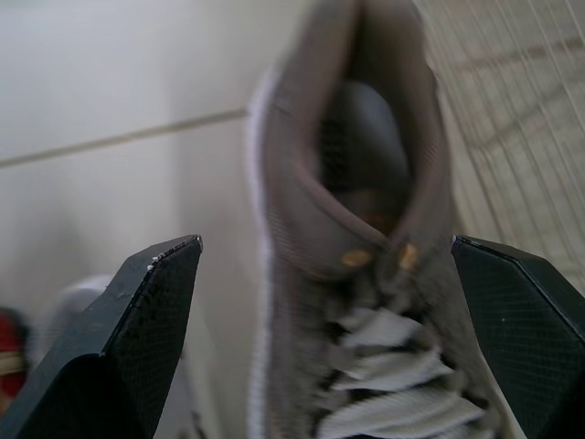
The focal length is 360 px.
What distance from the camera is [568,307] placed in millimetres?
61

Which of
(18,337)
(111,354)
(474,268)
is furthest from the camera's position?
(18,337)

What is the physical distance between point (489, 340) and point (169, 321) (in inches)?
2.82

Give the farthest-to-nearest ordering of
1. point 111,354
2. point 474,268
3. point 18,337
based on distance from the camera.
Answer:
point 18,337
point 474,268
point 111,354

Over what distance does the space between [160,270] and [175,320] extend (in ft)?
0.046

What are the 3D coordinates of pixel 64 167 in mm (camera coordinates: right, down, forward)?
(-111, -25, 172)

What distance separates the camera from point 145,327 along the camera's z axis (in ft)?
0.215

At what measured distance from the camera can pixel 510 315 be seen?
73mm

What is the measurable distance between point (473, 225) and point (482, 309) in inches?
4.37

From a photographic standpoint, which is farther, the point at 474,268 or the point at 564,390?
the point at 474,268

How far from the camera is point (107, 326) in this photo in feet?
0.192

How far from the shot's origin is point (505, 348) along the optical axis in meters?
0.075

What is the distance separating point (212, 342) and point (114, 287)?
0.088 meters

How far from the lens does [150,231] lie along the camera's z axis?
0.548 ft

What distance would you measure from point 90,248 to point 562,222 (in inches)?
9.22

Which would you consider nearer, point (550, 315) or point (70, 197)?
point (550, 315)

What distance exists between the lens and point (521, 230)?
0.185 meters

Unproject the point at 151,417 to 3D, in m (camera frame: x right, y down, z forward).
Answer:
(-0.027, 0.037, 0.067)

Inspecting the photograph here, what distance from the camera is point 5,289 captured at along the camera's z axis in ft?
0.506

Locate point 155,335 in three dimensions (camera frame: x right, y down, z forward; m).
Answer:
(-0.027, 0.022, 0.070)

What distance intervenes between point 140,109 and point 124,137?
17 mm

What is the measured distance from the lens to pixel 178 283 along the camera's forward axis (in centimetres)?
8.3

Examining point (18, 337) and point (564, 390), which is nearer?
point (564, 390)
